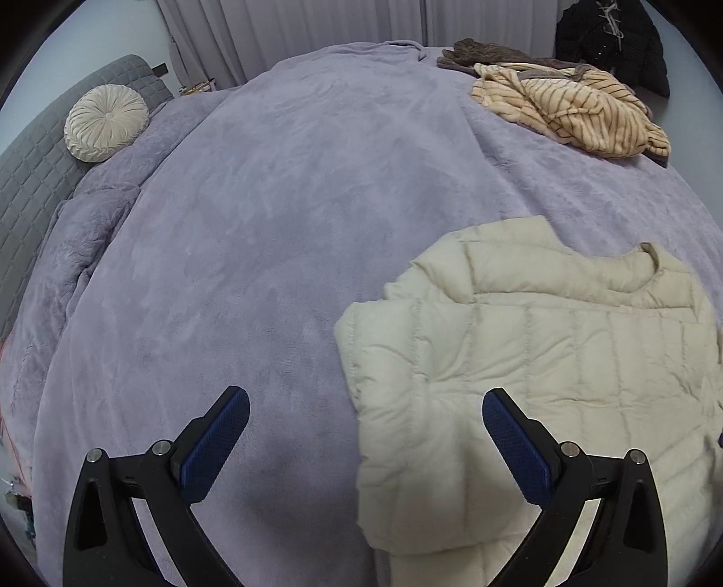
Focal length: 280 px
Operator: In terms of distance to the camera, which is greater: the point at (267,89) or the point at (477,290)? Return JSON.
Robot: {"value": "point at (267,89)"}
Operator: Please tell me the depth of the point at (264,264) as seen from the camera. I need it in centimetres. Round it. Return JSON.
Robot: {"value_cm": 24}
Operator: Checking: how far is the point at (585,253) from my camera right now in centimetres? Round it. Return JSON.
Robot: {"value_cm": 22}
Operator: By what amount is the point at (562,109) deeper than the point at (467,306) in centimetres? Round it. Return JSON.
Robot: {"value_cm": 11}
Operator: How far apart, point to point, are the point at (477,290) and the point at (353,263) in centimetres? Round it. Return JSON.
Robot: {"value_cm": 10}
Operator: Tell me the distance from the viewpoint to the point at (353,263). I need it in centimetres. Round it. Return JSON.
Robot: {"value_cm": 23}
